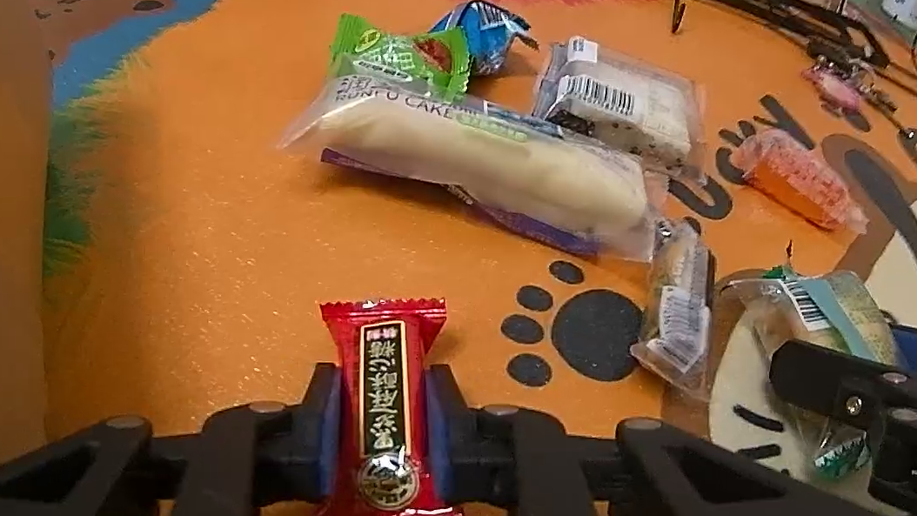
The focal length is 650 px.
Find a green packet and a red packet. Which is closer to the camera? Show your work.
Green packet: at (437, 58), depth ≈ 26.3 cm
Red packet: at (384, 498), depth ≈ 12.3 cm
Comparison: 12.3 < 26.3
Closer: red packet
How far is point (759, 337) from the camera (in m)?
0.187
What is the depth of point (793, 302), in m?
0.170
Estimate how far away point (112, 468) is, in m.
0.078
